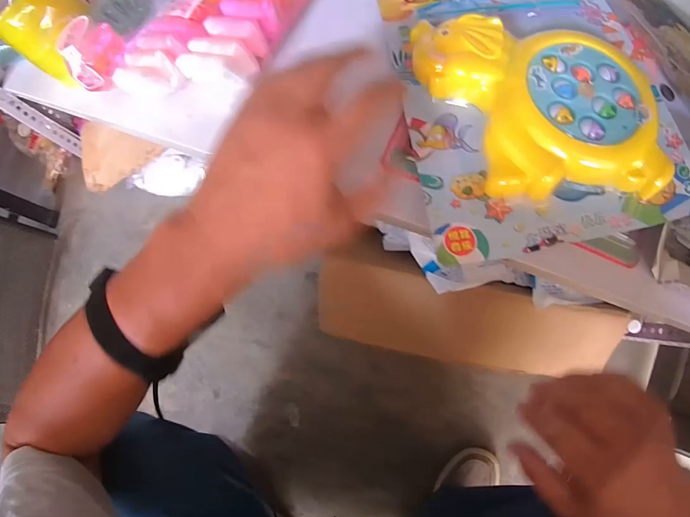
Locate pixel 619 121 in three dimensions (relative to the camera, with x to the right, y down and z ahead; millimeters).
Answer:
(219, -106, 239)

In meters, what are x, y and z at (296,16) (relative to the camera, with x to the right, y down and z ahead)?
(-0.054, -0.251, 0.348)

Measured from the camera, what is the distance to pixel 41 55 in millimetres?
321

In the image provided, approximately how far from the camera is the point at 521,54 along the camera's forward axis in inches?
10.55

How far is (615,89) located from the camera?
24.5cm

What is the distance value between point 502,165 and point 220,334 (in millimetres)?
561

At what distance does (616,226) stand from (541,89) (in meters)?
0.125

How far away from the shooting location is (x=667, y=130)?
24.9cm

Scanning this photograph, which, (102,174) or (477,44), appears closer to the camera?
(477,44)

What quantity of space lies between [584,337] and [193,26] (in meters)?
0.620

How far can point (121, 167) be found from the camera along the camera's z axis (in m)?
0.681

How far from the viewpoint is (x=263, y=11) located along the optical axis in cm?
31.0

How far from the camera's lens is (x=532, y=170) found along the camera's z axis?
261mm

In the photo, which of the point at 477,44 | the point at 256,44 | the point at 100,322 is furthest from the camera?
the point at 256,44

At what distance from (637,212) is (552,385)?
157 mm

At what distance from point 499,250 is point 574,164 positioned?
0.091 m

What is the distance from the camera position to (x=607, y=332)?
455 mm

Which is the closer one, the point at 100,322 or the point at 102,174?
the point at 100,322

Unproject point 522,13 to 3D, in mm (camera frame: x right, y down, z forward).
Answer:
(180, -249, 309)

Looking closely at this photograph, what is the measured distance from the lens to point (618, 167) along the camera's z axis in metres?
0.242

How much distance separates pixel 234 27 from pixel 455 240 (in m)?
0.280

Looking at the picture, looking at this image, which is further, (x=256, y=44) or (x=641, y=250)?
(x=256, y=44)

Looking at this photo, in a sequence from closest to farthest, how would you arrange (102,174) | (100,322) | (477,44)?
(100,322)
(477,44)
(102,174)
